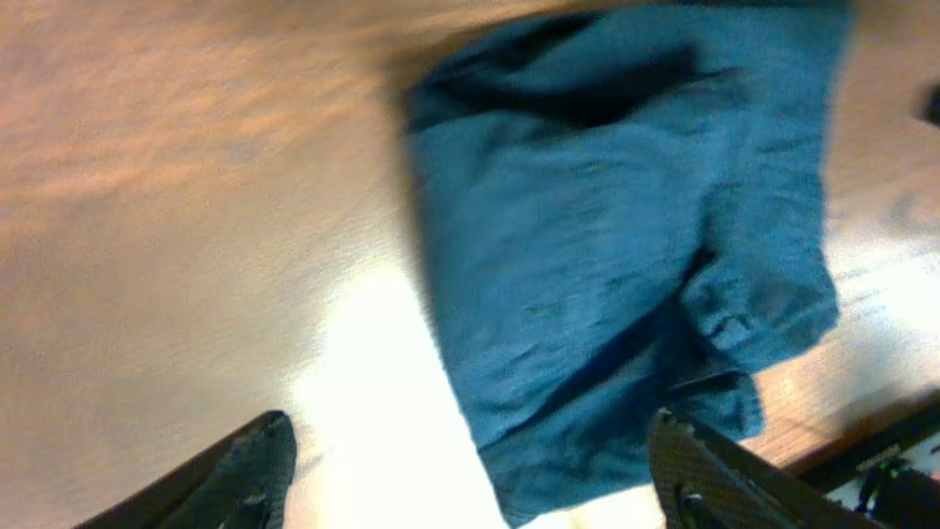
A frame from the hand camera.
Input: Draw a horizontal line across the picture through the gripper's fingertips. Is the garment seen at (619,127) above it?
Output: Yep
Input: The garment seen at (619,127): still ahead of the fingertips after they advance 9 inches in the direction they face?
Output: Nope
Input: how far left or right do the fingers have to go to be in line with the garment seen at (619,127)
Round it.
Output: Right by 3 inches
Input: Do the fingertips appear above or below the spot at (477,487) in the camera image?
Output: Above
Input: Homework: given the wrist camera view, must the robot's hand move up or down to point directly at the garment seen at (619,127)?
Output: Up
